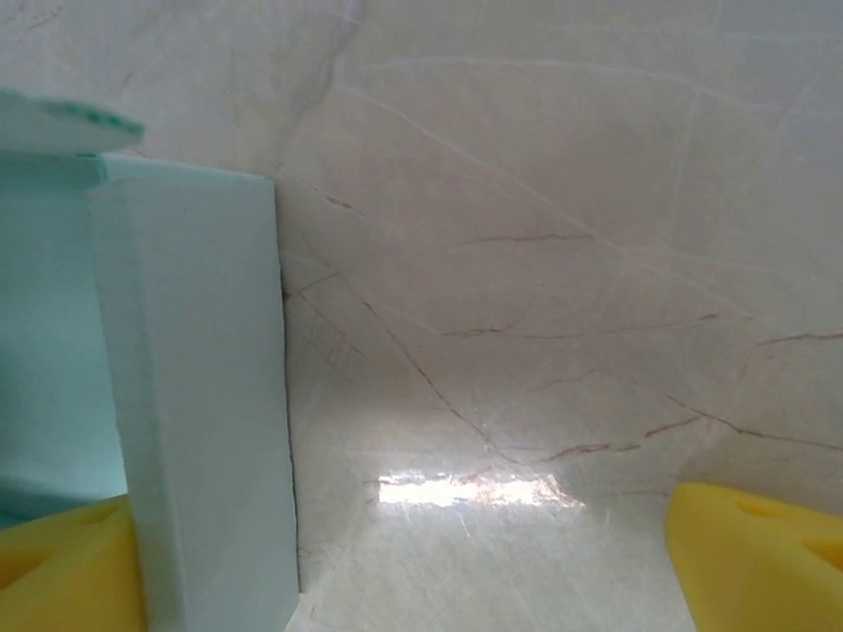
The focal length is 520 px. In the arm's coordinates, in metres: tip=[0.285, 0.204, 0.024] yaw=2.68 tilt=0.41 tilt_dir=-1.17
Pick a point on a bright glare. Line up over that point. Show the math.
Bright glare: pixel (461, 491)
Where the gripper would land: (446, 473)
Offset right in the image: about 0.004 m
Offset up in the image: about -0.003 m
Image right, in the arm's axes = (cos(yaw), sin(yaw)) = (cos(2.68), sin(2.68)) = (-0.895, 0.445)
Image up, in the arm's axes = (-sin(yaw), cos(yaw)) = (-0.445, -0.895)
Move = offset right * image right + offset up * image up = 0.004 * (-0.895, 0.445) + (-0.003) * (-0.445, -0.895) = (-0.002, 0.004) m
Target = tip + move = (0.285, 0.204) + (-0.002, 0.004) = (0.283, 0.208) m
Distance to move = sqrt((-0.002)^2 + 0.004^2) = 0.004 m
Lined up already (within 0.02 m)? 0.004 < 0.02, so yes
